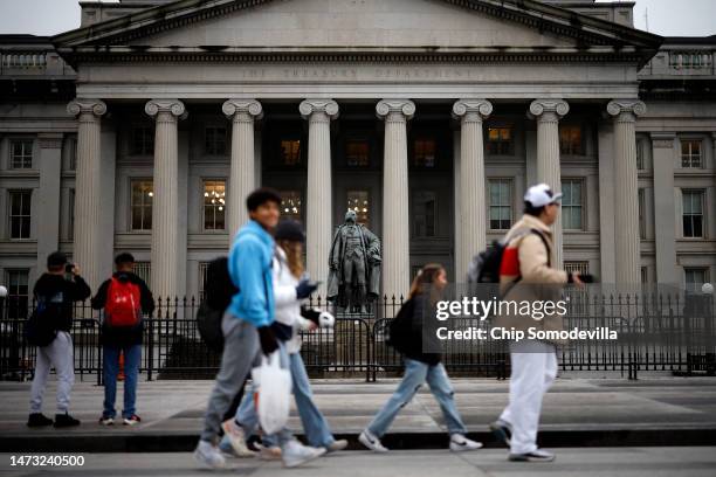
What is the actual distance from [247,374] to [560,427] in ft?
12.3

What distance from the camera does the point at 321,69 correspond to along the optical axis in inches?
1577

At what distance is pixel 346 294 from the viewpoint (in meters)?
21.7

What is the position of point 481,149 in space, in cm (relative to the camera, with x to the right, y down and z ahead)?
(561, -407, 3950)

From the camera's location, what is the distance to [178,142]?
4300 cm

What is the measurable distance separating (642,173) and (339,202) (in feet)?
52.8

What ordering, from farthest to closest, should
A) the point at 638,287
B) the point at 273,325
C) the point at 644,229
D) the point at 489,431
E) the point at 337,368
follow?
the point at 644,229, the point at 638,287, the point at 337,368, the point at 489,431, the point at 273,325

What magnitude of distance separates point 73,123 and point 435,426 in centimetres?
3988

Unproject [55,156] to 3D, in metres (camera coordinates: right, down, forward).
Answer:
(-15.81, -4.31, 45.41)

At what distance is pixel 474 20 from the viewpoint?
4041 cm

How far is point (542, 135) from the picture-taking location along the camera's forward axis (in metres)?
40.2

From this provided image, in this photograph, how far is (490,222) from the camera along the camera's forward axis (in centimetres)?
4362

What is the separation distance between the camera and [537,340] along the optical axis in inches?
291

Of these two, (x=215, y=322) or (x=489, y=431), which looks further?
(x=489, y=431)

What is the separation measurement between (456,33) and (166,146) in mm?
14315

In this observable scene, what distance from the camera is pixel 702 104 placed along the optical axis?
152 feet

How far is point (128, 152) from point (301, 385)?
37.9m

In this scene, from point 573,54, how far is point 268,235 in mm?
35529

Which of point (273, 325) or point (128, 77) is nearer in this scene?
point (273, 325)

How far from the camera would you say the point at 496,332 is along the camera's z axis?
12188 mm

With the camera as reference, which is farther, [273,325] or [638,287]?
[638,287]

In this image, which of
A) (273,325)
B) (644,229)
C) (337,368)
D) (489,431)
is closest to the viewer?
(273,325)

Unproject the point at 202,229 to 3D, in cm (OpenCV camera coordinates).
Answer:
(-772, -44, 4325)
